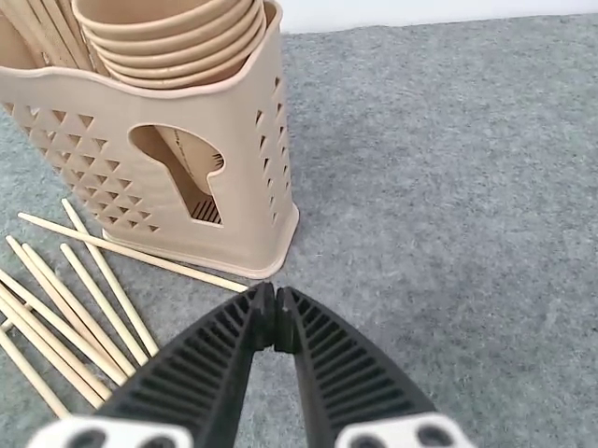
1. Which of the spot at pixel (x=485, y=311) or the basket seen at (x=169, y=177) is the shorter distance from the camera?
the basket seen at (x=169, y=177)
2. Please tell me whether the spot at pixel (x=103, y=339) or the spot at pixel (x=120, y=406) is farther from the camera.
the spot at pixel (x=103, y=339)
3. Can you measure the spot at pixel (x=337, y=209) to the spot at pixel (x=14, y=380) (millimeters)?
241 mm
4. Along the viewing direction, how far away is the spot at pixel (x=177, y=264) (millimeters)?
301 mm
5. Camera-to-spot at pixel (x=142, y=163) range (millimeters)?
222 mm
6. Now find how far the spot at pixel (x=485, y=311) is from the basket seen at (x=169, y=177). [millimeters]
211 mm
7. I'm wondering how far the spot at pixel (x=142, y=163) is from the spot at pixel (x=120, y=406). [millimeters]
166 mm
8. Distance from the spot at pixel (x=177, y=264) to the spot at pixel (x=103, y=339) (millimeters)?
66 mm
